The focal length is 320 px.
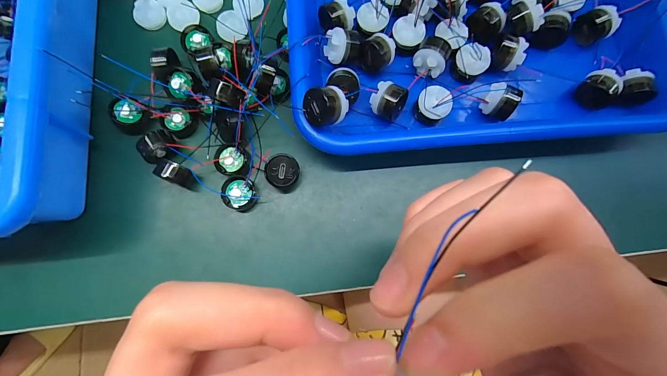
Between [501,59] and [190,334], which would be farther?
[501,59]

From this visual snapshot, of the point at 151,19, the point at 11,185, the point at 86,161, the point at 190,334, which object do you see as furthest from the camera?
the point at 151,19

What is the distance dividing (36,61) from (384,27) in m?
0.195

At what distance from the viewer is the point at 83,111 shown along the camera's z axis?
7.96 inches

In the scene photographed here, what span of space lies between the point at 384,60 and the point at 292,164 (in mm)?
91

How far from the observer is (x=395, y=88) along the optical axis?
0.642ft

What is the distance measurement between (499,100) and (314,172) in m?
0.124

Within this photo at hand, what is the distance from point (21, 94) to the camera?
151mm

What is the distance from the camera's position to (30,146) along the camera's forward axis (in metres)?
0.147

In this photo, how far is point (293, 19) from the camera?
0.198 meters

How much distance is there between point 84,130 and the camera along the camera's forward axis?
0.202 metres

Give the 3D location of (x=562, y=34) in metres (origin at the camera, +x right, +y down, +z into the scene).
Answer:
(0.153, -0.102, 0.211)

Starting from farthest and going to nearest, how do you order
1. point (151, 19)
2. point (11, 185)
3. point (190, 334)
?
point (151, 19)
point (11, 185)
point (190, 334)

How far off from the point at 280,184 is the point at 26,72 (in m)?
0.134

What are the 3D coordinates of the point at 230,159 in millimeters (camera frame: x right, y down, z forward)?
(-64, -18, 198)

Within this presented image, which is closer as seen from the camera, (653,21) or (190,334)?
(190,334)

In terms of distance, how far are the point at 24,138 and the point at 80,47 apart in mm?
88

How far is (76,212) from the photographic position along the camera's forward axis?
7.58 inches

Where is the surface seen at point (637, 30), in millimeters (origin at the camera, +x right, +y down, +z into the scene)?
(201, -104, 209)

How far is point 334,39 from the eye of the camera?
200mm

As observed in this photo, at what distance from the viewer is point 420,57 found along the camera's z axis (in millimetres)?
206

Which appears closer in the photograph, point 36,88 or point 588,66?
point 36,88

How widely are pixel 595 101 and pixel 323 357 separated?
0.785 feet
